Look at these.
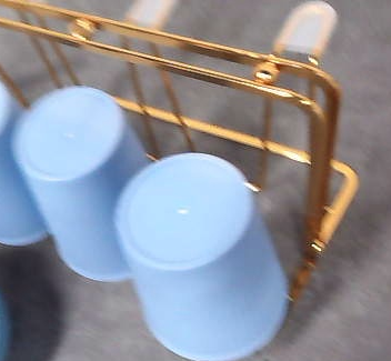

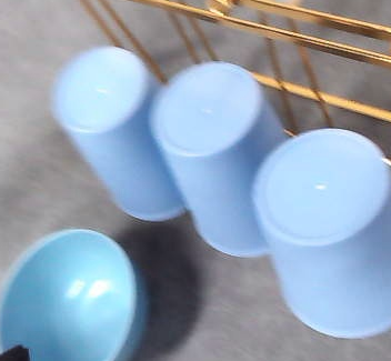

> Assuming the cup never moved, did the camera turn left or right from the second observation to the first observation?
right
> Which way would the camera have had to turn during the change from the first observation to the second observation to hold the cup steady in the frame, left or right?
right
